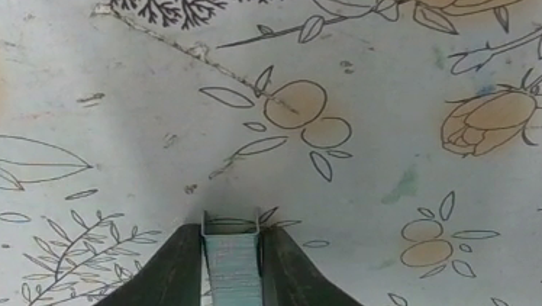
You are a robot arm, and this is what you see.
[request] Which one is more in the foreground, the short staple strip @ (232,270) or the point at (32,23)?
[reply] The point at (32,23).
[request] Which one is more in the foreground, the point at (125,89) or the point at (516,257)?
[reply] The point at (125,89).
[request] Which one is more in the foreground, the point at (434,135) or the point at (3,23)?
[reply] The point at (3,23).
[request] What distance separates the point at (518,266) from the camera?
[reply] 16.5 centimetres.
